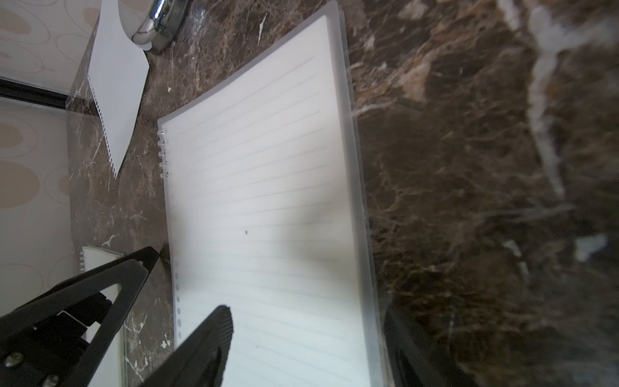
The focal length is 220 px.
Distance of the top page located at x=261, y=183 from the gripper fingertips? About 8.0 cm
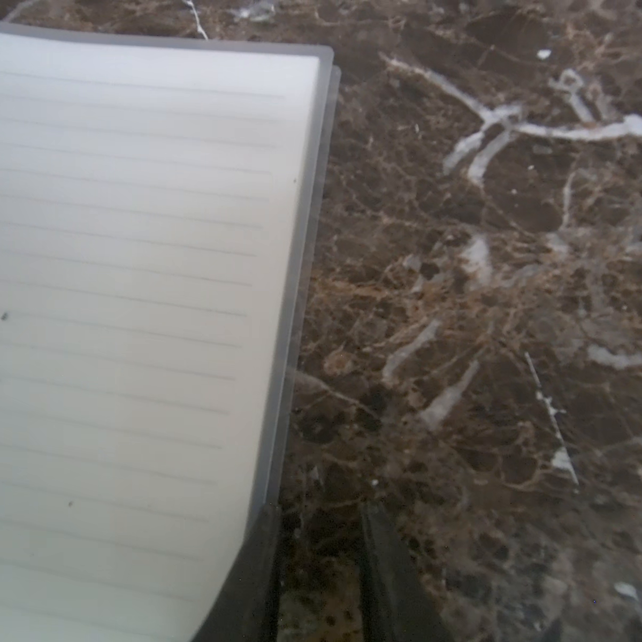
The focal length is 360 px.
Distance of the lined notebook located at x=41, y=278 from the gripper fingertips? About 11.1 cm
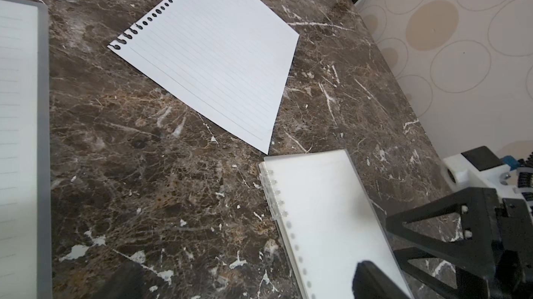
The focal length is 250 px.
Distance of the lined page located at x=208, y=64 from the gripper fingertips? About 22.7 cm
